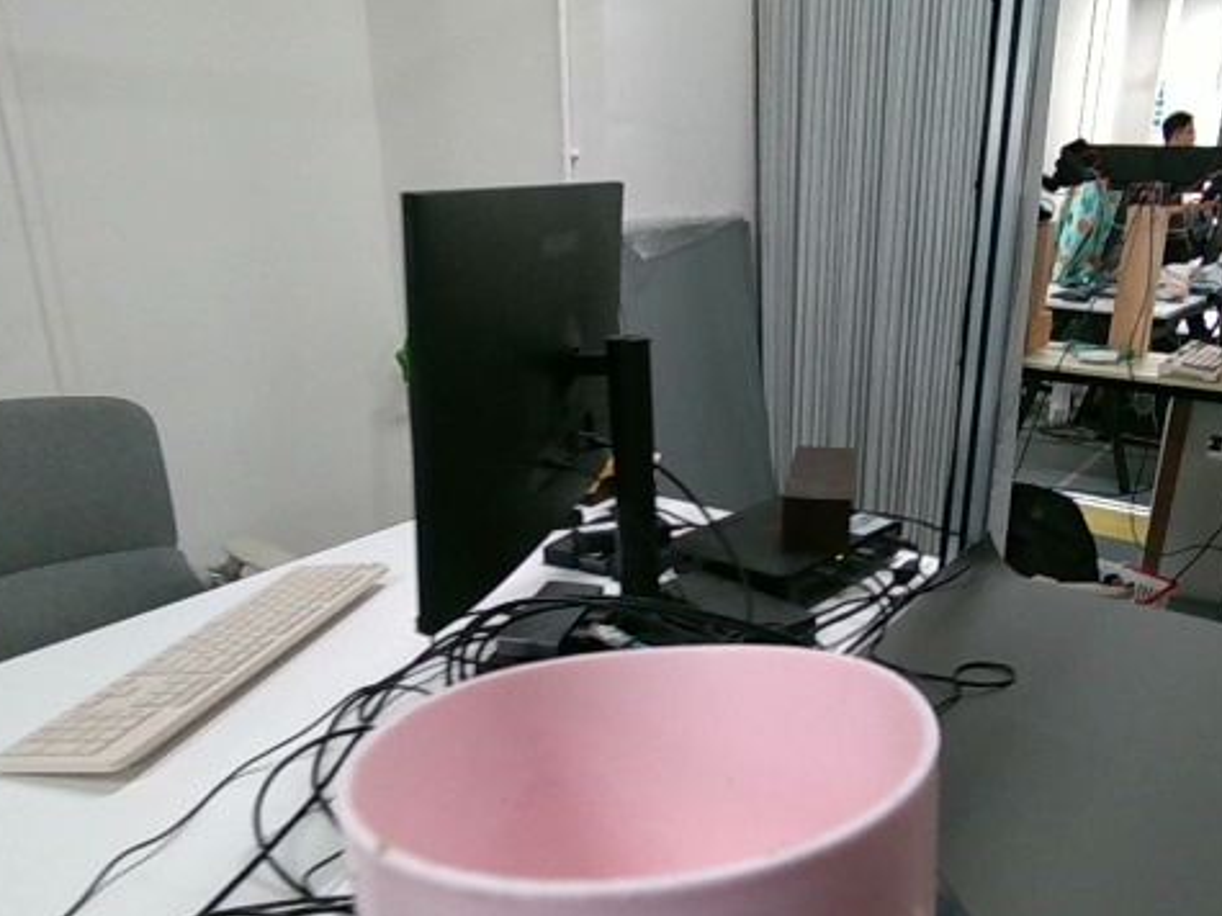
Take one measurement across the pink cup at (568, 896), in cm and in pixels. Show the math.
True size: about 6.0 cm
Edge pixels: (358, 896), (932, 896)
Size in pixels = 932 - 358 = 574 px
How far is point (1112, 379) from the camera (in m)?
2.50
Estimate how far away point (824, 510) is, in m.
1.17
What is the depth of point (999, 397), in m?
1.22
